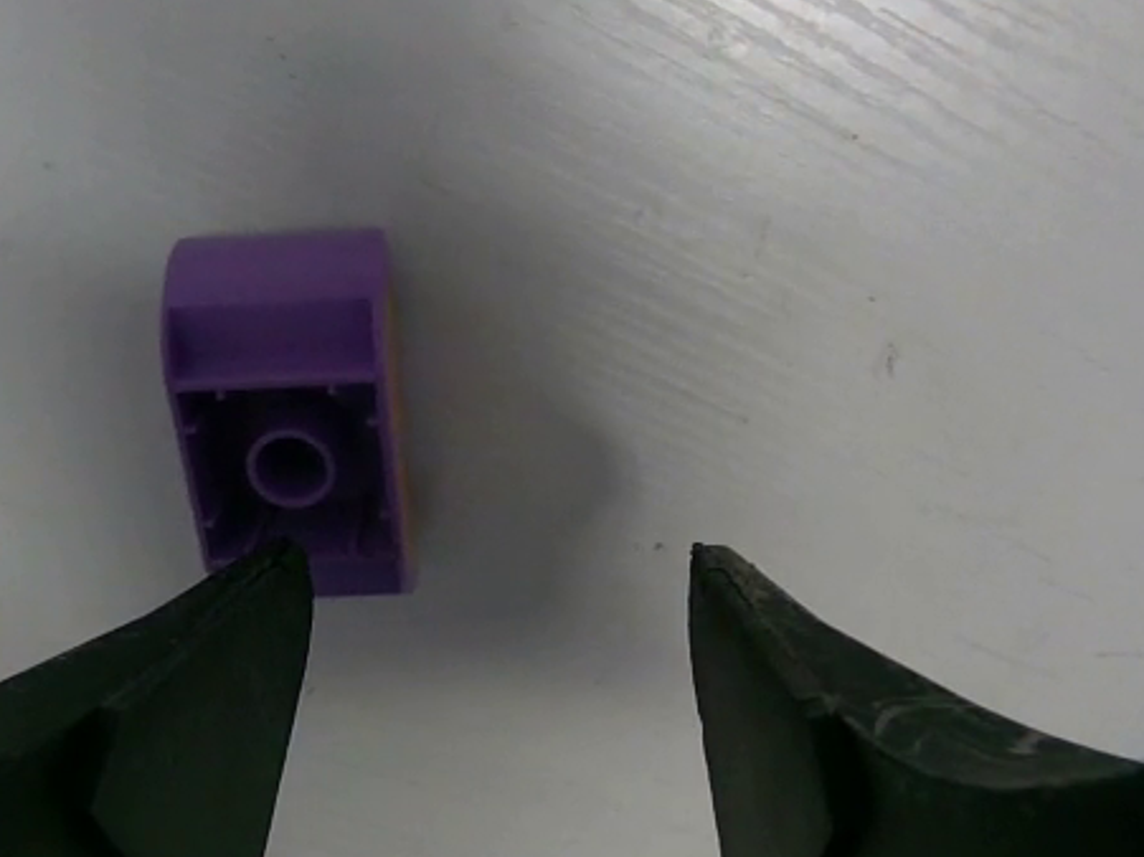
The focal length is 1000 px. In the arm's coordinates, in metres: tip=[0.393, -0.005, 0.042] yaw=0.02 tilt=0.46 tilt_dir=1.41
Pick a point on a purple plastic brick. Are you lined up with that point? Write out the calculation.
Purple plastic brick: pixel (277, 323)
Spot straight below the gripper: (488, 479)
Error right in the image ≈ -0.029 m
Error up in the image ≈ 0.036 m
Image right, in the arm's axes = (cos(yaw), sin(yaw)) = (cos(0.02), sin(0.02)) = (1.000, 0.020)
Image up, in the arm's axes = (-sin(yaw), cos(yaw)) = (-0.020, 1.000)
Move = error right × image right + error up × image up = -0.029 × (1.000, 0.020) + 0.036 × (-0.020, 1.000) = (-0.030, 0.035) m
New position = tip + move = (0.393, -0.005) + (-0.030, 0.035) = (0.363, 0.030) m
Distance to move = √((-0.030)² + 0.035²) = 0.046 m
Lined up (within 0.02 m)? 0.046 ≥ 0.02, so no
